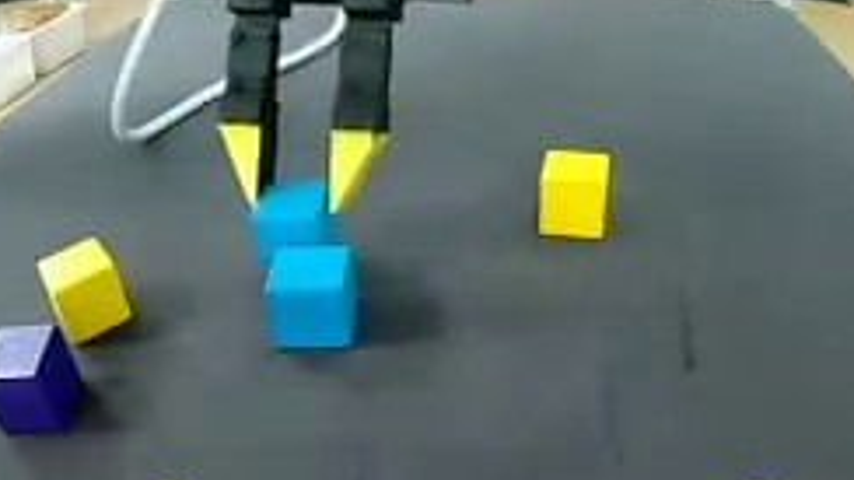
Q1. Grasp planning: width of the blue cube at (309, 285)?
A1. 3.4 cm

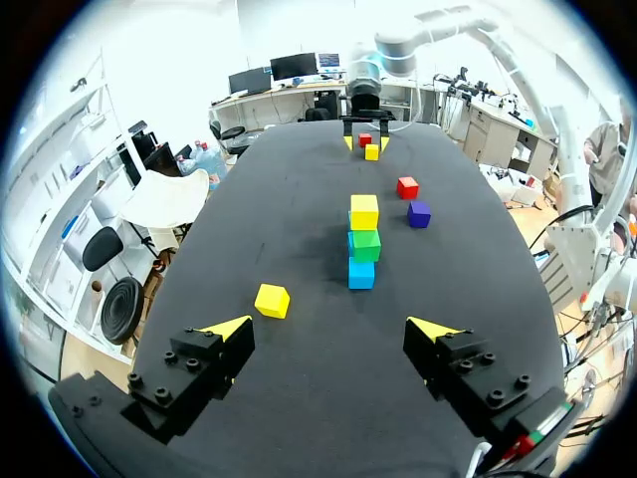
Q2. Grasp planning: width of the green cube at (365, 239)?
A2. 3.1 cm

